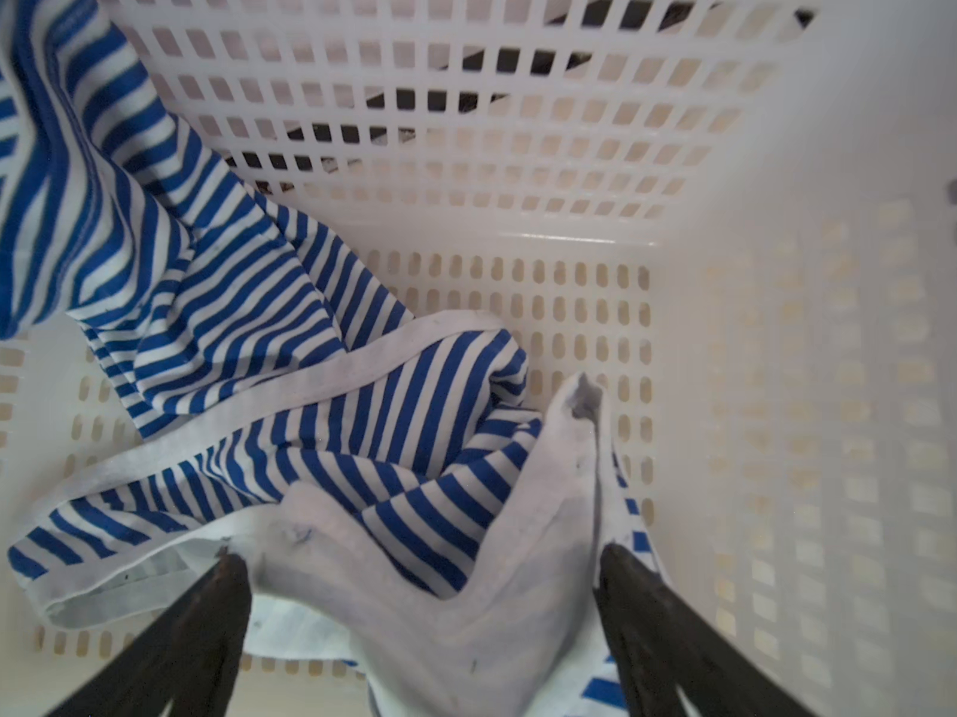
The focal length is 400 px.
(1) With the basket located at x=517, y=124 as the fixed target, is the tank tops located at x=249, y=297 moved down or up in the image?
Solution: Up
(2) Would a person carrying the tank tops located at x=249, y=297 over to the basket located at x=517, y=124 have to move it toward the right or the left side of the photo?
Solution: Right
